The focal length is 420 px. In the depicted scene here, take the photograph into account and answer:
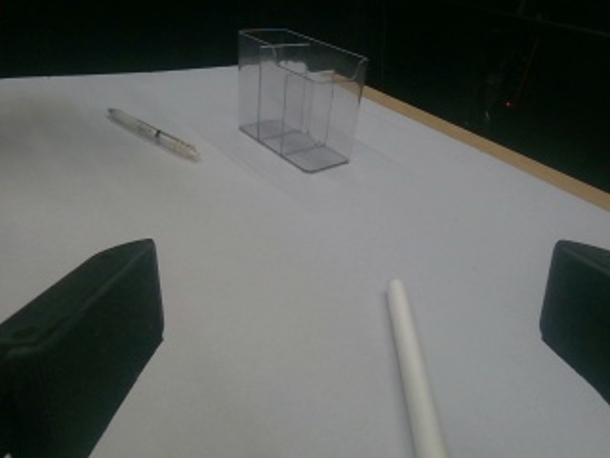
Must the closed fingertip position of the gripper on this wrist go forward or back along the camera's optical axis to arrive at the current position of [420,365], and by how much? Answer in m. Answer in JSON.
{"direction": "forward", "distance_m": 0.099}

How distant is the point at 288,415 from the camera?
19.1cm

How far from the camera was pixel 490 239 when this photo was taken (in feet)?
1.10

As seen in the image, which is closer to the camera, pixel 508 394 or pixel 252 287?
pixel 508 394

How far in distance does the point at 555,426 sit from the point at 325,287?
14.1cm

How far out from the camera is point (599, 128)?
1.68 metres

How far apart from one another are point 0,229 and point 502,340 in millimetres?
329

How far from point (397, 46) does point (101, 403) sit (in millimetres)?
1786

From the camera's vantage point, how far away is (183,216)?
1.026 feet

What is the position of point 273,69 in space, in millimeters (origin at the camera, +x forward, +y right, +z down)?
(385, -29, -148)

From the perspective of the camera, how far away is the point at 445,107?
74.75 inches

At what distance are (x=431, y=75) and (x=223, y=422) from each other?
1.85 metres

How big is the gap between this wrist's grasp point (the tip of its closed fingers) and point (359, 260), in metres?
0.18

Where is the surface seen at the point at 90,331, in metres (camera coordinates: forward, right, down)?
(0.061, -0.032, 0.015)

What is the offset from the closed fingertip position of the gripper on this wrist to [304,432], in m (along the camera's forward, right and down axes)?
(0.073, -0.010, 0.085)

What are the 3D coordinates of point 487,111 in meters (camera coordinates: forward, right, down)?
(2.069, 0.914, -0.590)

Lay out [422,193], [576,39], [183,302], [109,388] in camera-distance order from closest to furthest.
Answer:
1. [109,388]
2. [183,302]
3. [422,193]
4. [576,39]

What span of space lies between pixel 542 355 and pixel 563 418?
0.04 m

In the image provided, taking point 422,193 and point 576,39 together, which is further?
point 576,39

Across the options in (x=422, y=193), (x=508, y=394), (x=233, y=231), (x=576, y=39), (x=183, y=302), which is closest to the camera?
(x=508, y=394)

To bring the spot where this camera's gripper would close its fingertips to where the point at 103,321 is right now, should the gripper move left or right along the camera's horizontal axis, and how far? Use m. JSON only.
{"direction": "left", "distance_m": 0.041}

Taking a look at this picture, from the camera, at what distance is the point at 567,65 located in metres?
1.85

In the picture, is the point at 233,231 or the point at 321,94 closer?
the point at 233,231

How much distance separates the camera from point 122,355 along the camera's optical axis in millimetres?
69

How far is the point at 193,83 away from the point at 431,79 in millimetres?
1466

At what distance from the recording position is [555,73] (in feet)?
6.29

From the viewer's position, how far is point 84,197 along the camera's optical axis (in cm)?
31.8
